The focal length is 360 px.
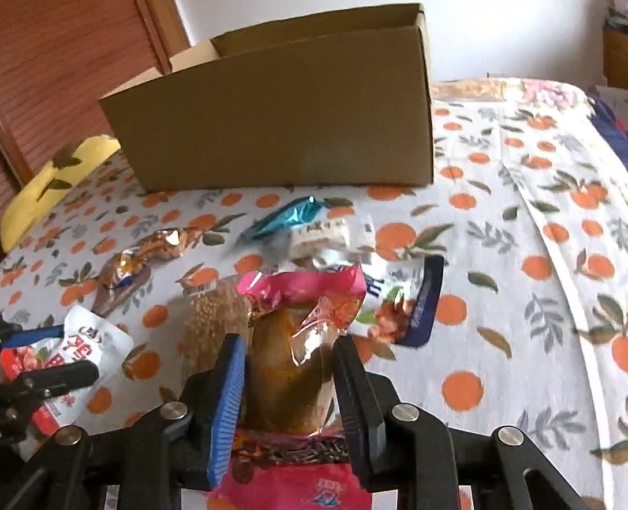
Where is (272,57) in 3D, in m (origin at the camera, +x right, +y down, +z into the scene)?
(-0.027, -0.137, 0.220)

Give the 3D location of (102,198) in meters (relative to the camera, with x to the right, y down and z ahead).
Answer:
(-0.270, -0.073, 0.395)

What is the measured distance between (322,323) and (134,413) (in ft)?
0.425

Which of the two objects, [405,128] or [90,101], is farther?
[90,101]

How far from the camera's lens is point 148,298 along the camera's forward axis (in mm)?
236

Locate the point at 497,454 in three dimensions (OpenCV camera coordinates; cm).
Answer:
(4.1, 4.4, 6.2)

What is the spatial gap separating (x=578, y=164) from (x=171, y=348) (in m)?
0.357

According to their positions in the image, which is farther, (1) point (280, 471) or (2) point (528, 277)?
(2) point (528, 277)

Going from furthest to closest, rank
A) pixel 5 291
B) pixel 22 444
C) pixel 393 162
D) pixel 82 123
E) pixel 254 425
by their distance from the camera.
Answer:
pixel 82 123 → pixel 5 291 → pixel 393 162 → pixel 22 444 → pixel 254 425

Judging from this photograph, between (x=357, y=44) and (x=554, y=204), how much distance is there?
18.1 centimetres

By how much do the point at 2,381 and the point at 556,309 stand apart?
0.396 m

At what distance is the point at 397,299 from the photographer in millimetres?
176

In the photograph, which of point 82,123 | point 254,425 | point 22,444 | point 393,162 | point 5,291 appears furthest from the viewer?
point 82,123

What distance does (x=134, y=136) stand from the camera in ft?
1.004

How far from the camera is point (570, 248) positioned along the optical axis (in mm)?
188

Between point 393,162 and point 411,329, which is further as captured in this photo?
point 393,162

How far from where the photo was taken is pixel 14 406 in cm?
12.5

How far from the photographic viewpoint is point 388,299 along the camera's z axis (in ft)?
0.576

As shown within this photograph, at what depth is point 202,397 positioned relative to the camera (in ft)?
0.269

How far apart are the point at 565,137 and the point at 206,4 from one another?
2206mm

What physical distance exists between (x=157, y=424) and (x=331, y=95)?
227 millimetres

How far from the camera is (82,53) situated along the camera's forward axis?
74.9cm

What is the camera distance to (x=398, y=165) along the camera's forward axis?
0.850 feet
